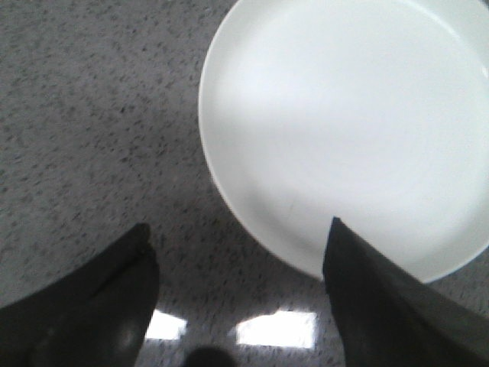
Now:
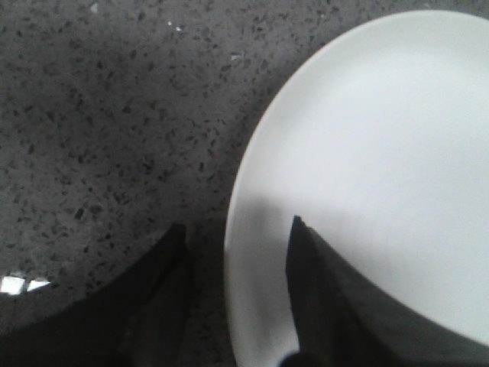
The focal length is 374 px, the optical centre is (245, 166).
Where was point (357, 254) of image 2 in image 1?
[301, 124]
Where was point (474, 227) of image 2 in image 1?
[393, 101]
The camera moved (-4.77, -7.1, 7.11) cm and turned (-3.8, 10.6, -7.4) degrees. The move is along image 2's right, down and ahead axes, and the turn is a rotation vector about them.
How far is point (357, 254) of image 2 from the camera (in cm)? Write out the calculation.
Same point in image 1: (301, 124)
Lens distortion: small
With the camera's turn undone = (301, 124) rotated by (3.8, -10.6, 7.4) degrees = (238, 102)
Shift in y = 102 − 254 = -152 px
Pixels from centre = 102 − 166 = -64 px
Depth = (focal length × move down − pixels from centre × move ahead) ÷ shift = (374 × (-7.1) − (-64) × 7.11) ÷ (-152) = (-2655.4 − (-455.04)) ÷ (-152) = -2200.36 ÷ (-152) = 14.5 cm
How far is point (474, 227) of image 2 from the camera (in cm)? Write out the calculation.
Same point in image 1: (393, 101)
Lens distortion: small
With the camera's turn undone = (393, 101) rotated by (3.8, -10.6, 7.4) degrees = (327, 94)
Shift in x = 327 − 474 = -147 px
Pixels from centre = 327 − 245 = 82 px
Depth = (focal length × move right − pixels from centre × move ahead) ÷ shift = (374 × (-4.77) − 82 × 7.11) ÷ (-147) = (-1783.98 − 583.02) ÷ (-147) = -2367 ÷ (-147) = 16.1 cm
